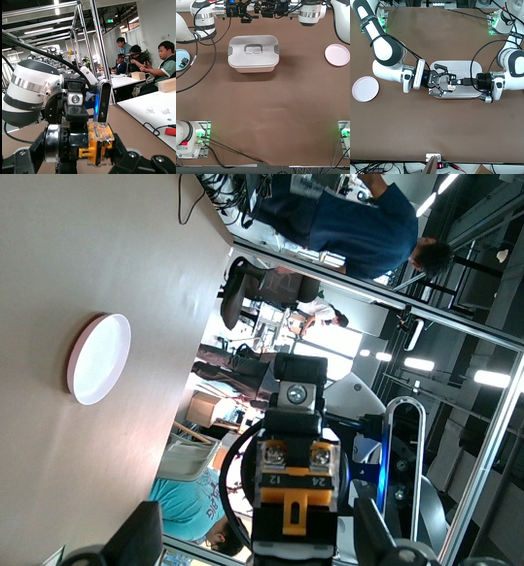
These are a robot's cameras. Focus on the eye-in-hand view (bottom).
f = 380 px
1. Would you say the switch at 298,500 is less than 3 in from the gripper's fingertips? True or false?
true
